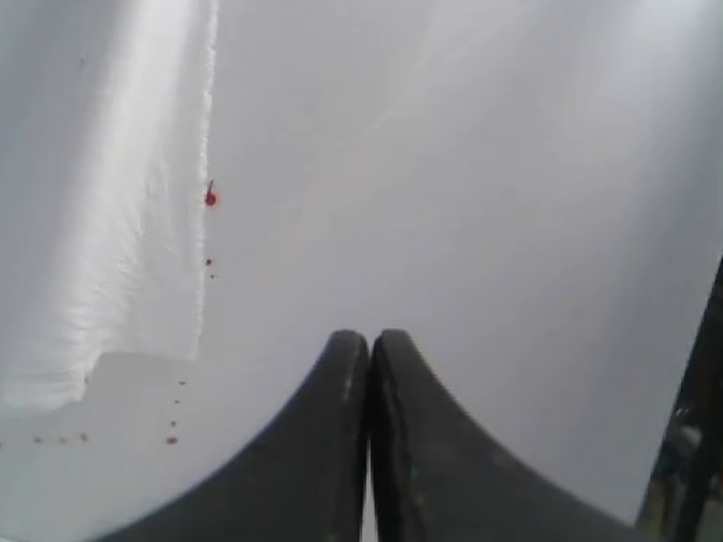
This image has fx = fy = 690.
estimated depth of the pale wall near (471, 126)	23.2 in.
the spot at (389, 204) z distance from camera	24.0 in.
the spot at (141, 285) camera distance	24.4 in.
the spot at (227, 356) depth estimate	25.9 in.
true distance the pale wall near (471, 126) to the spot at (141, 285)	12.8 in.
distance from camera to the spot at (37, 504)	27.4 in.
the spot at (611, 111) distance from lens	23.2 in.
